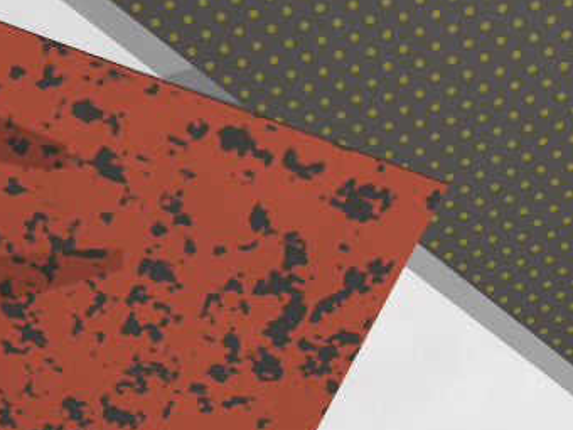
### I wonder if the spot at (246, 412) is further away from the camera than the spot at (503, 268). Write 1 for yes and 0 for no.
0

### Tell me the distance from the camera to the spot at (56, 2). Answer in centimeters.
18.5 centimeters

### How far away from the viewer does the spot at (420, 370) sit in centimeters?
23.3 centimeters

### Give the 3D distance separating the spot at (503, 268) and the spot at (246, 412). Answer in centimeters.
79.6 centimeters

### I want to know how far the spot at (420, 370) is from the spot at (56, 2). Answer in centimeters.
13.1 centimeters

